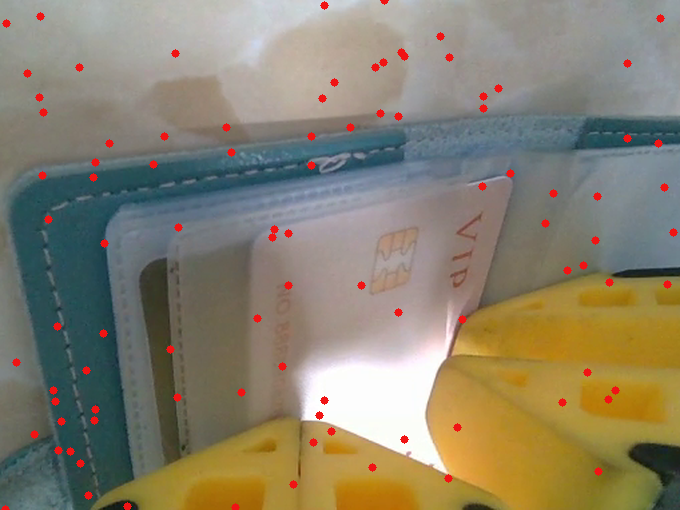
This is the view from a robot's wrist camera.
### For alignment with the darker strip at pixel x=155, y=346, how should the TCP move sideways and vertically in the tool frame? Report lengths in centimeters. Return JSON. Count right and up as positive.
{"right_cm": -2.0, "up_cm": 2.9}

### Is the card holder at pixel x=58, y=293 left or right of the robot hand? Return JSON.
{"result": "left"}

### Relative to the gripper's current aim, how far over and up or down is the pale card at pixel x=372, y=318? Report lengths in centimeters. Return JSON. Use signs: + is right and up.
{"right_cm": 1.2, "up_cm": 2.2}

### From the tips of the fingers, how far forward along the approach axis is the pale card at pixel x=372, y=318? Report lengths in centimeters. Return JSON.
{"result_cm": 0.9}

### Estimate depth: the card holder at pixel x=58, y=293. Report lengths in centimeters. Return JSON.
{"result_cm": 6.5}

